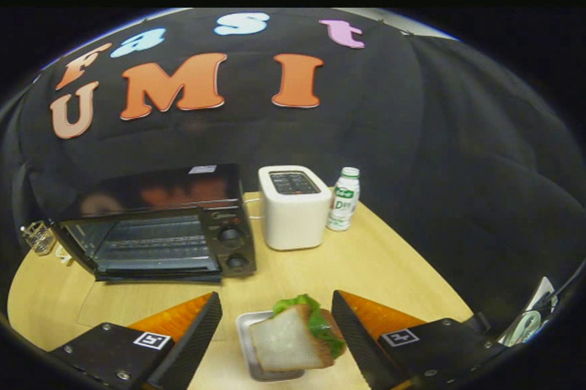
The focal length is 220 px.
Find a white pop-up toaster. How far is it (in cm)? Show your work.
Position in the image: (295, 207)
Opposite edges: (262, 210), (331, 203)
Size in the image = √((331 − 262)² + (210 − 203)²) = 69 px
Physical size ≈ 12.7 cm
Depth = focal length × physical size ÷ size in the image = 220 × 12.7 ÷ 69 = 40.5 cm
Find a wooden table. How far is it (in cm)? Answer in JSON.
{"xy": [378, 267], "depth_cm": 41.8}
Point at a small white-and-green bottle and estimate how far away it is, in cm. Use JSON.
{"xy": [345, 199], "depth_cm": 46.3}
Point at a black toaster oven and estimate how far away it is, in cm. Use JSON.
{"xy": [156, 229], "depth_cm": 45.7}
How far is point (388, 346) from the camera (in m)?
0.066
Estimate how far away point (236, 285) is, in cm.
38.1
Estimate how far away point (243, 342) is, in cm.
26.6
